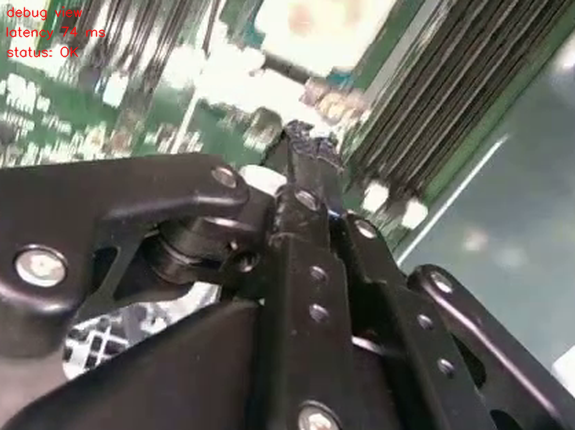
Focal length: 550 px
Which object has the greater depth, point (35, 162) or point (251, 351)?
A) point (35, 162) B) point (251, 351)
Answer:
A)
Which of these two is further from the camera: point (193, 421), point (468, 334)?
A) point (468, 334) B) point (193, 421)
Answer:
A)
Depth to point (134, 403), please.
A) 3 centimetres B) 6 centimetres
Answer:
B)
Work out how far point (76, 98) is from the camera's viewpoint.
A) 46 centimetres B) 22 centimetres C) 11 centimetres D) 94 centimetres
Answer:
B)
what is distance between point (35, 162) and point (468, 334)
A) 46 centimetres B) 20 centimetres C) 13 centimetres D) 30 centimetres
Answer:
B)
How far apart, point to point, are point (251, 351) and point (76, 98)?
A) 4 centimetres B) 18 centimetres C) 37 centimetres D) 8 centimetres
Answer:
B)
